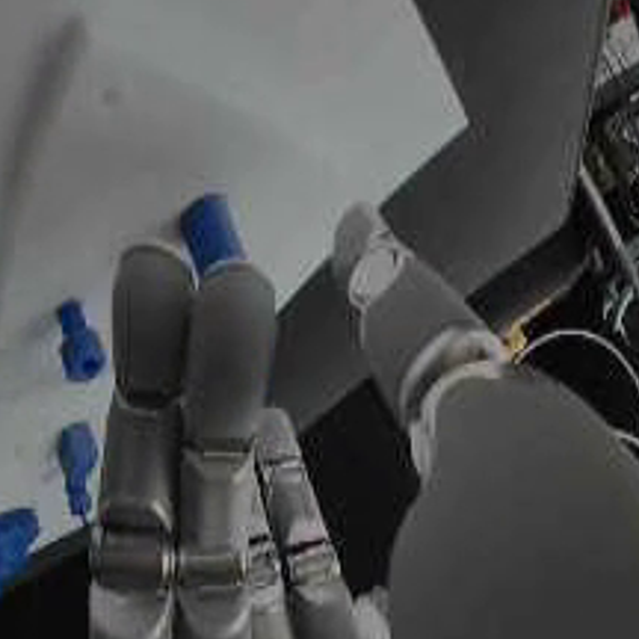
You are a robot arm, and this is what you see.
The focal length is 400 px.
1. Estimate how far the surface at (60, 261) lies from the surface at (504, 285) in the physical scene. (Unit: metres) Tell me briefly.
About 1.280 metres, straight-line.
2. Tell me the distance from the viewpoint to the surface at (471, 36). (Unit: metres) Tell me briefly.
Close to 0.135 metres.
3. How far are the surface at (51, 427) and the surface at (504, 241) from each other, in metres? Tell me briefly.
Around 0.429 metres, point to point.
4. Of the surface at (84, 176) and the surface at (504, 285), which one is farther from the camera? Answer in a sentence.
The surface at (504, 285) is further.
